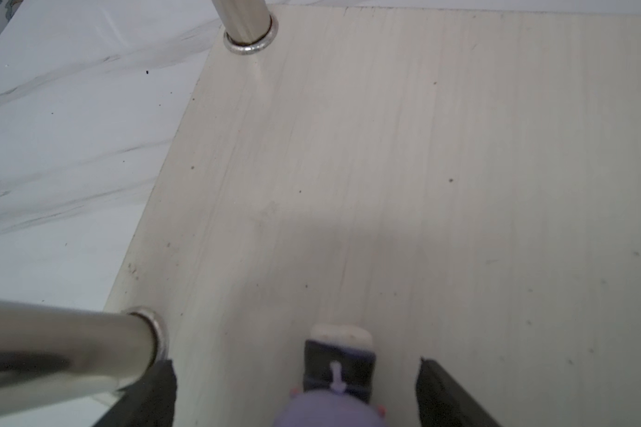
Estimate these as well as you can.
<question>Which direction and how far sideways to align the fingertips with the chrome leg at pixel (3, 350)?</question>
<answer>0.064 metres left</answer>
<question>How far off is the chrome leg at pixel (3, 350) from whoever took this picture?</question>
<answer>0.070 metres</answer>
